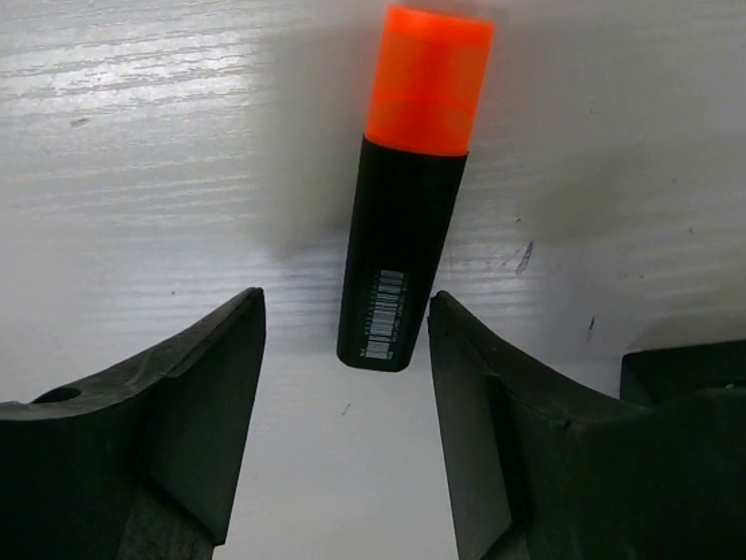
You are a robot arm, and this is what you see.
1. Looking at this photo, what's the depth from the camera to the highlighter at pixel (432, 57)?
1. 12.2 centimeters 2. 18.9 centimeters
1
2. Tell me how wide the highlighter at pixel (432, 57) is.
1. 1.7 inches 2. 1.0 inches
2
